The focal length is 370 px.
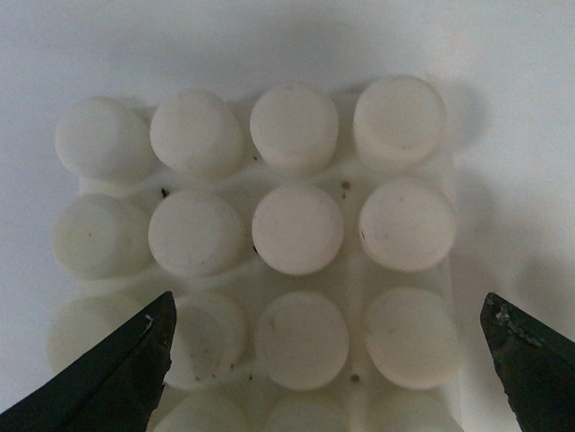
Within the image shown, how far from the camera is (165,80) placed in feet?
0.433

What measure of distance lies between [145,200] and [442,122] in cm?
9.5

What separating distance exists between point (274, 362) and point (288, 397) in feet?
0.046

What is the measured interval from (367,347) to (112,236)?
81mm

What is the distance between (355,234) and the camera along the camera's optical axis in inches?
4.53

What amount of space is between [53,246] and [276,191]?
0.225 feet

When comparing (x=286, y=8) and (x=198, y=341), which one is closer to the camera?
(x=198, y=341)

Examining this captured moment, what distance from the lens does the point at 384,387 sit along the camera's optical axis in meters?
0.107

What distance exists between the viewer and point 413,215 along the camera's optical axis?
3.99 inches

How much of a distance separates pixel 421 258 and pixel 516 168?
1.94 inches

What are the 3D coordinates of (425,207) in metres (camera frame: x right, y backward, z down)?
(0.037, -0.101, -0.002)

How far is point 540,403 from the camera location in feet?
0.259

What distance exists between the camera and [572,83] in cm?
12.1

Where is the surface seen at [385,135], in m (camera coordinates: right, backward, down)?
(0.027, -0.103, -0.022)

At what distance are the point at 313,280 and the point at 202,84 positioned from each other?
7.7 centimetres

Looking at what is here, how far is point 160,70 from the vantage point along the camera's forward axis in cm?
13.2

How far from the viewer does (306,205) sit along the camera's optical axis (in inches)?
4.10

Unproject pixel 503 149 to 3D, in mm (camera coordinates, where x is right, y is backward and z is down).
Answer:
(70, -119, -21)

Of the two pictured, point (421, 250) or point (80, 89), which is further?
point (80, 89)

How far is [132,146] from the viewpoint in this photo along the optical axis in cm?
11.8
